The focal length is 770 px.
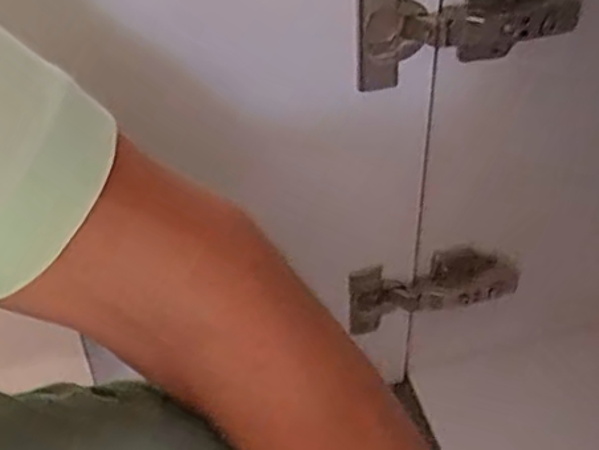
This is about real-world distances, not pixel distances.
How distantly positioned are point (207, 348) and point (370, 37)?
0.249 metres

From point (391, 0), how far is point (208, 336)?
24.9 centimetres

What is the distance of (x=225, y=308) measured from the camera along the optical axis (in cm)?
24.6

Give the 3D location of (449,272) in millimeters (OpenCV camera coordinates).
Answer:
(109, 35, 561)

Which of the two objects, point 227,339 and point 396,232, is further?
point 396,232

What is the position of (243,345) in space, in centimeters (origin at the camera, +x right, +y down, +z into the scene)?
(-1.8, 3.9, 24.9)

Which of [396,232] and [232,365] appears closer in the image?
[232,365]

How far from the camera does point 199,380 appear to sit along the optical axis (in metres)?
0.257

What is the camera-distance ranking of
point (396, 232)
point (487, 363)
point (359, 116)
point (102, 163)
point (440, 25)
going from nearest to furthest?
point (102, 163), point (440, 25), point (359, 116), point (396, 232), point (487, 363)

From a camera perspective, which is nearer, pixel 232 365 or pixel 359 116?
pixel 232 365

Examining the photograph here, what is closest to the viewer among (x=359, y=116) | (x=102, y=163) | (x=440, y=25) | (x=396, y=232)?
(x=102, y=163)

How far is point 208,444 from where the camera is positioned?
0.268 meters

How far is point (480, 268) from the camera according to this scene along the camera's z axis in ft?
1.839

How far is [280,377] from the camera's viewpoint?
0.251 m

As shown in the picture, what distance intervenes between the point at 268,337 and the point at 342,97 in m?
0.248

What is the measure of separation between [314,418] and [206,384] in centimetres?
3.8

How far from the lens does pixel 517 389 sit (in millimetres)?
604

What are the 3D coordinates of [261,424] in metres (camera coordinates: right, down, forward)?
(-0.013, 0.066, 0.256)

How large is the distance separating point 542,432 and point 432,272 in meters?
0.153

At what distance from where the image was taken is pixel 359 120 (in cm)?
47.7

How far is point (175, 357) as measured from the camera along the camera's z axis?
25.4cm

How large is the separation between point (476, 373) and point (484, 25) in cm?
28.4

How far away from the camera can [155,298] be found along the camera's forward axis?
0.798 ft
